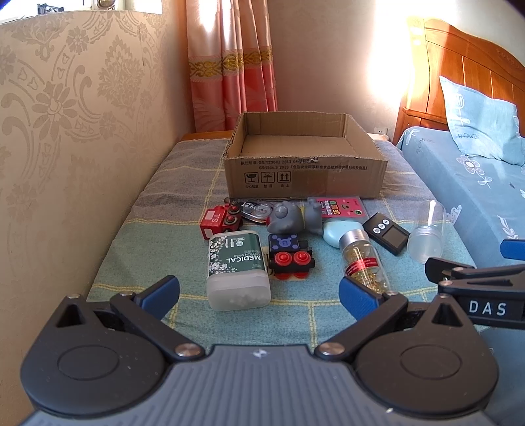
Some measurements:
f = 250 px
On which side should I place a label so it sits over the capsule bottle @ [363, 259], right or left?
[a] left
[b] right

b

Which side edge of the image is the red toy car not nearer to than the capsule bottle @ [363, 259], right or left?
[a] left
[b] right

b

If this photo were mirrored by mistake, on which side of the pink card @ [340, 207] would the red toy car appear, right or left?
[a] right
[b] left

a

